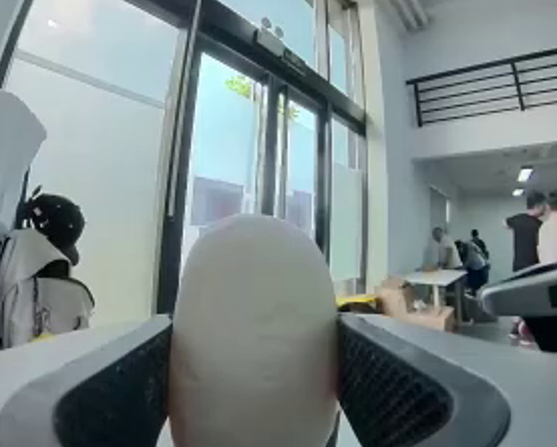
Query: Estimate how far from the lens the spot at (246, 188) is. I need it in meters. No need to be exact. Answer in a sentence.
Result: From the lens, the spot at (246, 188) is about 2.1 m away.
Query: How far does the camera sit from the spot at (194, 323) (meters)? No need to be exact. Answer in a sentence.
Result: From the viewpoint of this photo, the spot at (194, 323) is 0.1 m away.
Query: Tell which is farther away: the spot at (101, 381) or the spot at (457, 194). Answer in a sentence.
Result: In this photo, of the spot at (101, 381) and the spot at (457, 194), the more distant one is the spot at (457, 194).
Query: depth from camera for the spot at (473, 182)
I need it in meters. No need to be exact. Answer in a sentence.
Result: The camera's distance to the spot at (473, 182) comes out to 5.1 m.
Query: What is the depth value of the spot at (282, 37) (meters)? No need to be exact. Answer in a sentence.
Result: From the lens, the spot at (282, 37) is about 2.2 m away.
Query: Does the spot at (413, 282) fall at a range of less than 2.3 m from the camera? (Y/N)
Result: N.
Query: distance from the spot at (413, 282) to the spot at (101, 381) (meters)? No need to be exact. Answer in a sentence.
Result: The distance of the spot at (413, 282) from the spot at (101, 381) is about 3.5 m.
